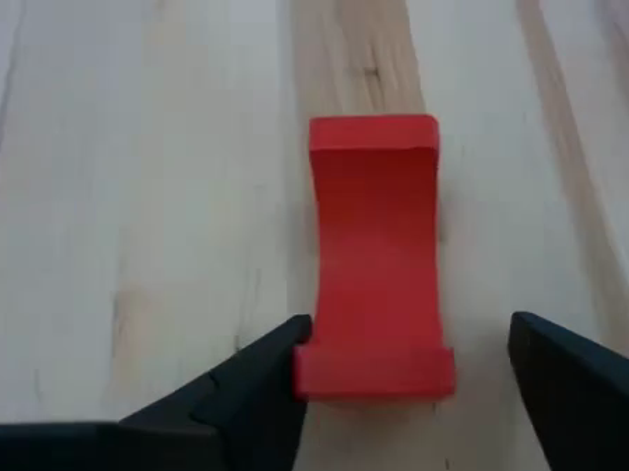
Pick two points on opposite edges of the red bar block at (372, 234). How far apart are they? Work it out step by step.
Actual size ≈ 5.8 cm
Opposite edges: (371, 117), (375, 398)
Apparent size = √((375 − 371)² + (398 − 117)²) = 281 px
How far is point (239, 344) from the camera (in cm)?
11.3
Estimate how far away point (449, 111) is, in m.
0.134
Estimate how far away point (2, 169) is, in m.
0.135
